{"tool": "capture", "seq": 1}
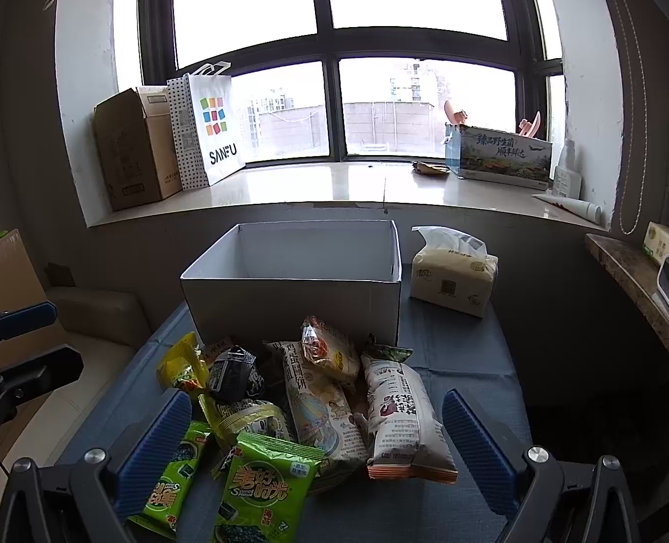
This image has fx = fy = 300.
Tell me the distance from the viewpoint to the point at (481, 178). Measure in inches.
31.0 inches
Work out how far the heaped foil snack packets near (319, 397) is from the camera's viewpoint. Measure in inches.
11.2 inches
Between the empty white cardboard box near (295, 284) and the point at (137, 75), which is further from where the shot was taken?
the point at (137, 75)
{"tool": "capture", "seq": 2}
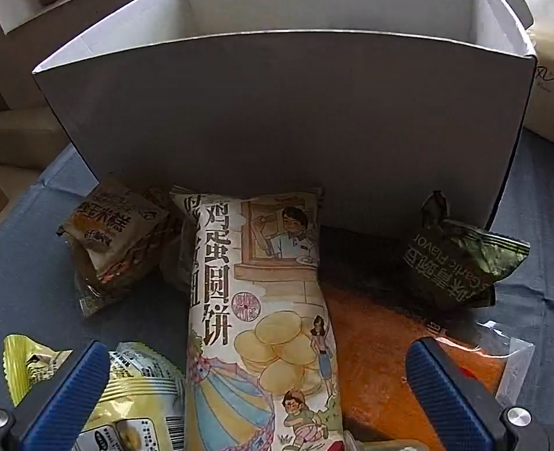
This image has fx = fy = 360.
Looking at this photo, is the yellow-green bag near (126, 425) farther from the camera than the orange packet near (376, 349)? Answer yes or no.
no
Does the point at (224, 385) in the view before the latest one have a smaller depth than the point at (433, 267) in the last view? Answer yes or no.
no
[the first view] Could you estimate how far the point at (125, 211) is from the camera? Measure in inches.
31.5 inches
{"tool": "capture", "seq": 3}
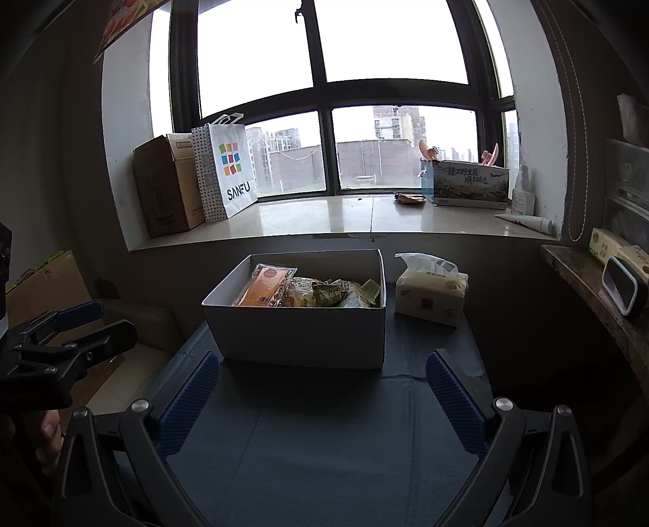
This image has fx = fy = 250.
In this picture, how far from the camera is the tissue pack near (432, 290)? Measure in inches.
16.7 inches
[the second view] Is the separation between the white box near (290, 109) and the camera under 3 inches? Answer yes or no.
no
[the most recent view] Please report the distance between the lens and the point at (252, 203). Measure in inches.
44.3 inches
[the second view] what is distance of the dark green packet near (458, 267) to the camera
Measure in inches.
5.8 inches
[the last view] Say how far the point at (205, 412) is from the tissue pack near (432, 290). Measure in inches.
17.2 inches
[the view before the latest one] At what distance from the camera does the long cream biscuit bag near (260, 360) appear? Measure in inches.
4.6 inches
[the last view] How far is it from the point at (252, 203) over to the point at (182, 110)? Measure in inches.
27.3 inches
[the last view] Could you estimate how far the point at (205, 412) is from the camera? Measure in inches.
12.6 inches
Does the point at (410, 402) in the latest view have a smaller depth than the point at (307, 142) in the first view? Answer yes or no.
yes
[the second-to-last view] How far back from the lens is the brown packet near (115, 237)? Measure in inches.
7.6 inches
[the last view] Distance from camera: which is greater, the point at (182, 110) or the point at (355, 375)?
the point at (182, 110)
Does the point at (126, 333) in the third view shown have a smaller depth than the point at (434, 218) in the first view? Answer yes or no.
yes
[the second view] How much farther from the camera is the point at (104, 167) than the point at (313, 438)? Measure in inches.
5.8 inches
